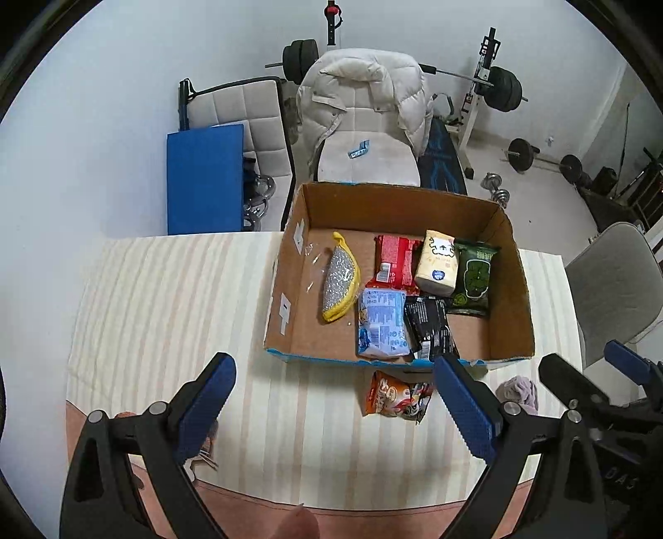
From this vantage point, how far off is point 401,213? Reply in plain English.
Around 41 centimeters.
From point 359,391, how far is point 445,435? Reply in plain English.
16 centimeters or so.
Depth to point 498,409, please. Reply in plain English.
Depth: 6 centimeters.
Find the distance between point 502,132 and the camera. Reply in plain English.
Estimated at 164 centimeters.
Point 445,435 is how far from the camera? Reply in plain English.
Roughly 31 centimeters.
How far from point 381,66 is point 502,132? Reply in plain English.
My estimate is 163 centimeters.
